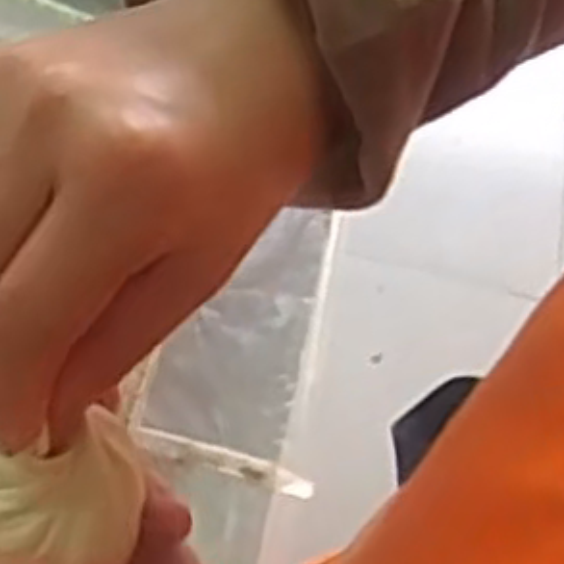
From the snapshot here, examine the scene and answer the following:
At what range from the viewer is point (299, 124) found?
0.974 ft

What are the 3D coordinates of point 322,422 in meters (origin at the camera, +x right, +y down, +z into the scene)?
(0.021, 0.076, 0.695)

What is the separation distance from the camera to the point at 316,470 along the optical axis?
68.7cm

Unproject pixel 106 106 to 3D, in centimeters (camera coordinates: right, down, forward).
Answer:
(-3.7, -3.7, 26.0)

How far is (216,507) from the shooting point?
67.0 centimetres

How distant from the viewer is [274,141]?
29.3cm

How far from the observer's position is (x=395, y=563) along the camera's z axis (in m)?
0.287

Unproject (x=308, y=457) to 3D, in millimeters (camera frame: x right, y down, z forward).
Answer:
(14, 94, 689)

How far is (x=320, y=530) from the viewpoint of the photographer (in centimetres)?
68.0

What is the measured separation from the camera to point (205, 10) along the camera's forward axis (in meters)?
0.305

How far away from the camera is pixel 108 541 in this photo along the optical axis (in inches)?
11.97

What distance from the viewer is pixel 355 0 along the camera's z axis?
0.288 meters

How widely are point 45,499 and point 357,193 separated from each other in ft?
0.375
